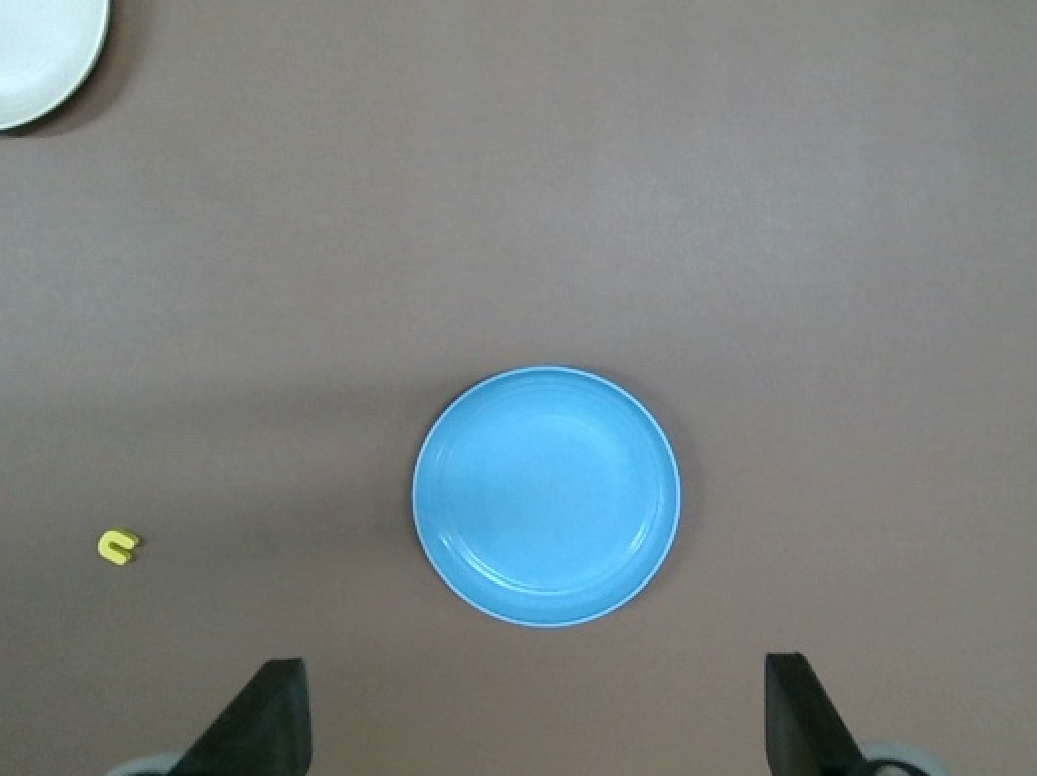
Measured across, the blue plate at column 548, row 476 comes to 19.6 centimeters.
